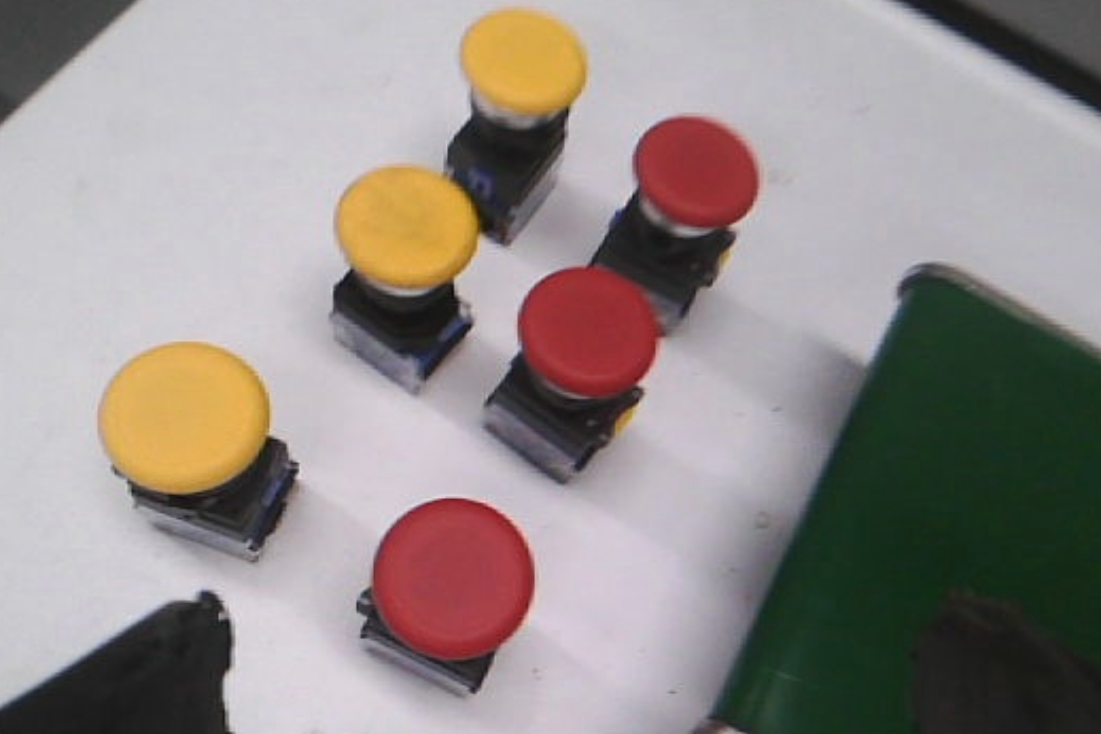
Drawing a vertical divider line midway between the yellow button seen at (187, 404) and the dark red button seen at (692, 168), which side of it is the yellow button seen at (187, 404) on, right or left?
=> left
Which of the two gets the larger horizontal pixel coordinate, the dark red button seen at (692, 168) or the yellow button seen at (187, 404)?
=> the dark red button
